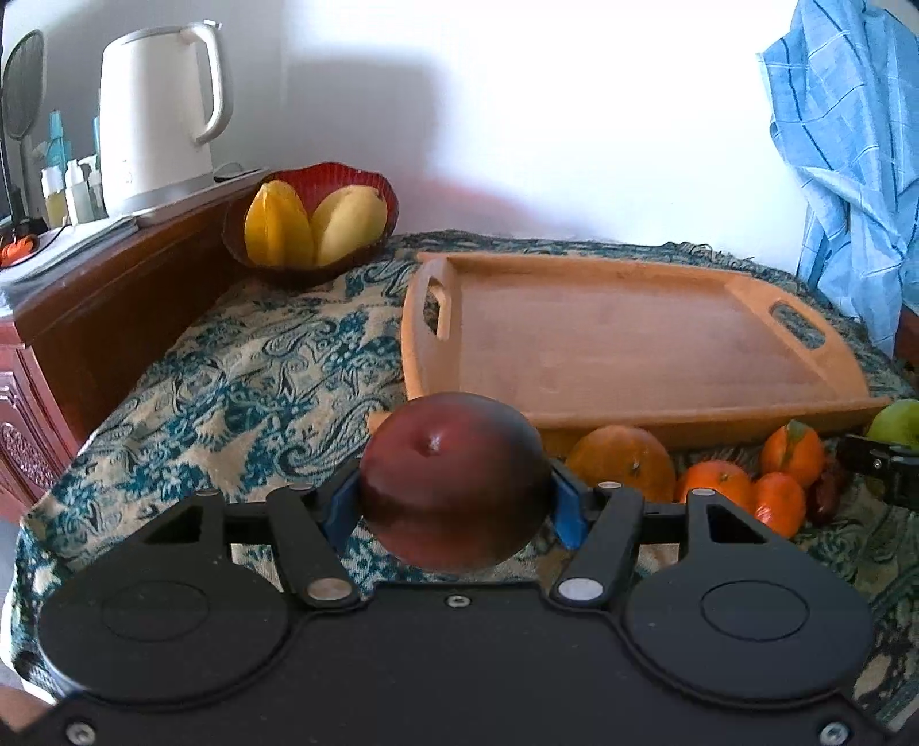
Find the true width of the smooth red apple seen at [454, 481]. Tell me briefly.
Roughly 5.7cm.
